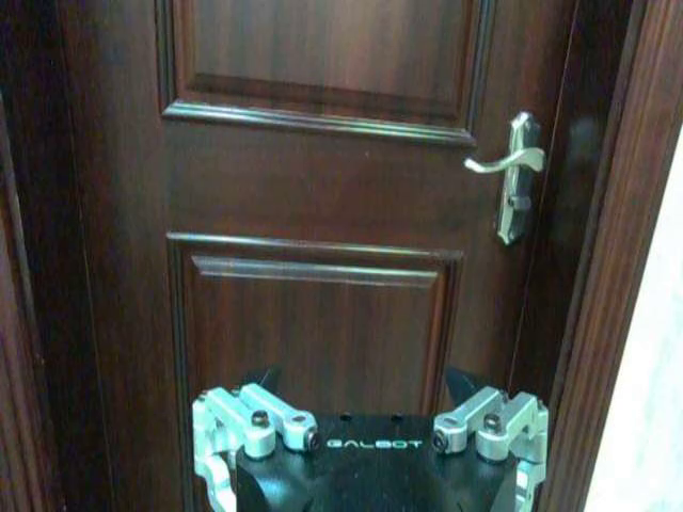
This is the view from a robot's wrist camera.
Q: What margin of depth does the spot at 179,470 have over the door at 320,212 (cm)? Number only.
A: 8.3
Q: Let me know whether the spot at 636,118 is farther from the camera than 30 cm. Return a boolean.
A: True
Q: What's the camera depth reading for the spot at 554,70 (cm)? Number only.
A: 49.9
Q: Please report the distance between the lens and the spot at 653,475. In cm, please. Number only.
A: 55.2
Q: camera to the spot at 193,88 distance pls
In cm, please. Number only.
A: 47.0
